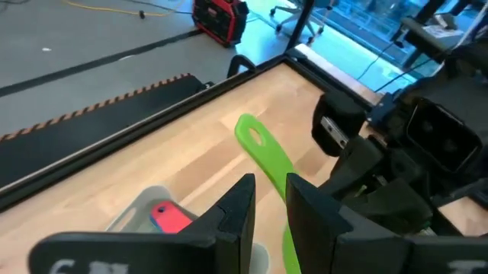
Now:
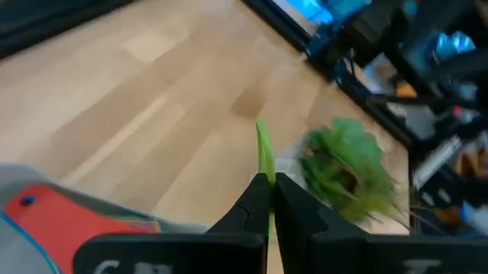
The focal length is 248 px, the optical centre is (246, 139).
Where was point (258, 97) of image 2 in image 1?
[319, 158]
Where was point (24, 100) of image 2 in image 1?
[162, 154]
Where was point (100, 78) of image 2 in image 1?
[203, 141]
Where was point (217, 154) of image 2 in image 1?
[280, 201]
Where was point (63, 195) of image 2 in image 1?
[178, 209]
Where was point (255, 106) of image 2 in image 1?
[316, 164]
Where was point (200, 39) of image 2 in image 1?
[273, 113]
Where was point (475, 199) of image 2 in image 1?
out of view
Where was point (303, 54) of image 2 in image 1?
[366, 121]
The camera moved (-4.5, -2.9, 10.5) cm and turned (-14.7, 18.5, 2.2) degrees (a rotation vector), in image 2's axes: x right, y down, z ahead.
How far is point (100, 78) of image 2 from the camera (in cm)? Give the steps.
Same point in image 1: (203, 141)
Lens distortion: small
With the camera's turn undone = (203, 141) rotated by (14.7, -18.5, -2.2) degrees = (107, 75)
Shift in x = 107 - 100 = 7 px, too small to triangulate
Estimated depth ≈ 33.2 cm
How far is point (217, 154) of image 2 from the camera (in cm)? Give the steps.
Same point in image 1: (280, 201)
Lens distortion: small
With the camera's turn undone = (280, 201) rotated by (14.7, -18.5, -2.2) degrees = (200, 136)
Shift in y = 136 - 154 = -18 px
Pixels from centre = 136 - 139 = -3 px
Depth = (focal length · move down - pixels from centre · move ahead) / shift = (248 · (-2.9) - (-3) · 10.5) / (-18) = (-719.2 - (-31.5)) / (-18) = -687.7 / (-18) = 38.2 cm
